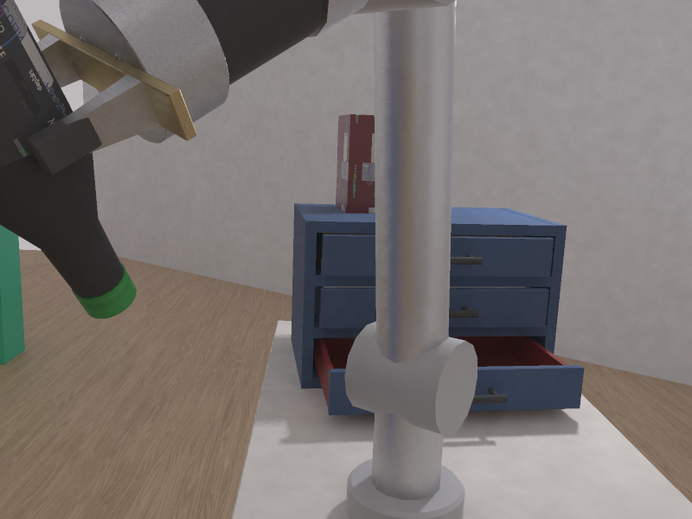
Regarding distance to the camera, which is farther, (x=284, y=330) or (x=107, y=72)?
(x=284, y=330)

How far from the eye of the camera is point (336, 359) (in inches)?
42.23

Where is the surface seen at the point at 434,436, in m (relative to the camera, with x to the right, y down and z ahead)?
(0.086, 0.172, 0.631)

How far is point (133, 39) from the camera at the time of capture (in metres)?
0.279

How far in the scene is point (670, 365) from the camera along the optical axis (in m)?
3.048

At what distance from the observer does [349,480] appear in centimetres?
67.0

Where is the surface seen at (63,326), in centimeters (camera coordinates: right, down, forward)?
(-153.7, 36.5, 353.5)

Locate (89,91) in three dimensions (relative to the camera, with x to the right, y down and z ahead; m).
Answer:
(-2.148, -1.409, 5.437)

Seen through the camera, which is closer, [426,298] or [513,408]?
[426,298]

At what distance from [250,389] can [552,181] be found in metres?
1.797

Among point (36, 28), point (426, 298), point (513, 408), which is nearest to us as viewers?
point (36, 28)

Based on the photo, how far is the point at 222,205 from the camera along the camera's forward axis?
4677 millimetres

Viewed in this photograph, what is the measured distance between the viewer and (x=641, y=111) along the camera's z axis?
9.781ft

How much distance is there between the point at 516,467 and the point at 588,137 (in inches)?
105.45

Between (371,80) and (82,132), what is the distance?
3682 millimetres

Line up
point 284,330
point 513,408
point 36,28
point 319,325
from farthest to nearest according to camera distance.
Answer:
point 284,330, point 319,325, point 513,408, point 36,28

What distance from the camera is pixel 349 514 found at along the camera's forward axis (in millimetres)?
654

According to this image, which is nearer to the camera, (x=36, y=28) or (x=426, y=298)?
(x=36, y=28)

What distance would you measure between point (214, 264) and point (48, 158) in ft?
15.174

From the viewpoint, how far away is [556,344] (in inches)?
132.24

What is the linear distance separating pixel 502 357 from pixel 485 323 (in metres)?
0.137

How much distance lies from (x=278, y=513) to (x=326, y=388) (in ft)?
0.835

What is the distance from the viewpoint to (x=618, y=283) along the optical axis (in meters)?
3.140
